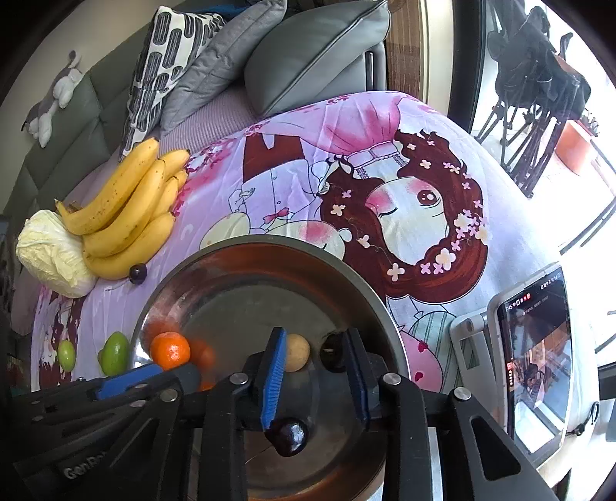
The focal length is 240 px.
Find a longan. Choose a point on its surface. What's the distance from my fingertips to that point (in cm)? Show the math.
Where the fingertips would meet: at (314, 337), depth ≈ 12.9 cm
Longan: at (298, 353), depth ≈ 14.6 cm
Ahead = object depth - fingertip depth = 14.6 - 12.9 = 1.7 cm
Right of the fingertips ≈ -1.0 cm
Down from the fingertips ≈ 1.6 cm
Total distance = √(ahead² + right² + down²) = √(1.7² + (-1.0)² + 1.6²) = 2.5 cm
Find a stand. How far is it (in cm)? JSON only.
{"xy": [473, 364], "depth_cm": 13.1}
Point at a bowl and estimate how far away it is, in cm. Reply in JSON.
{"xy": [270, 247], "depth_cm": 17.5}
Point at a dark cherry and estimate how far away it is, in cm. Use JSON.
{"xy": [290, 437], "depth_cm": 12.3}
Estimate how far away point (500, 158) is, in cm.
70.8
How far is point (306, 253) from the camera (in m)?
0.164
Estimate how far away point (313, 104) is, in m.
0.322
